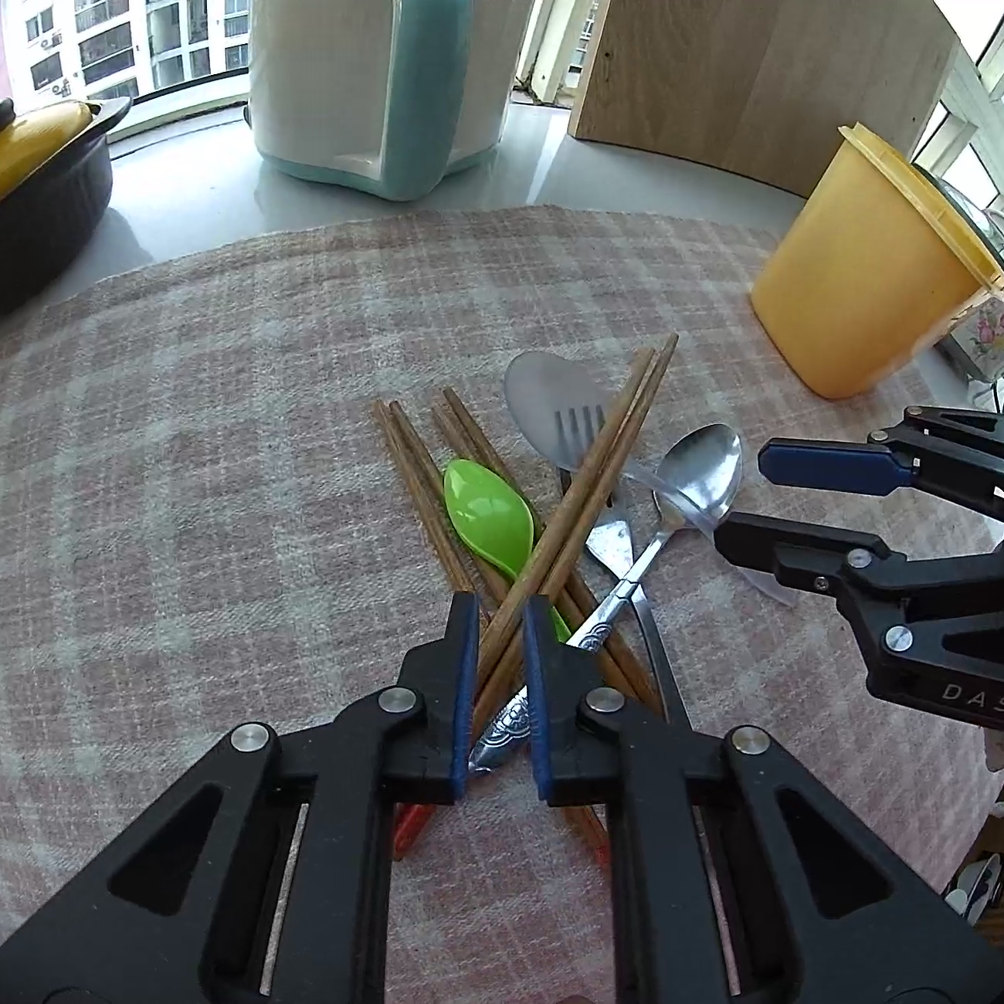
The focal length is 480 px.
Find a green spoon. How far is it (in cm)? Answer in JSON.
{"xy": [492, 517], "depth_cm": 15.4}
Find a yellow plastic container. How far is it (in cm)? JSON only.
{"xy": [852, 290], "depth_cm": 17.9}
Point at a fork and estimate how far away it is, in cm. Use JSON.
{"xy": [612, 548], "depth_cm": 16.8}
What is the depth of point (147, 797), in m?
0.099
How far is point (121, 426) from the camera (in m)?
0.147
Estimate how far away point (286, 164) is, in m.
0.212
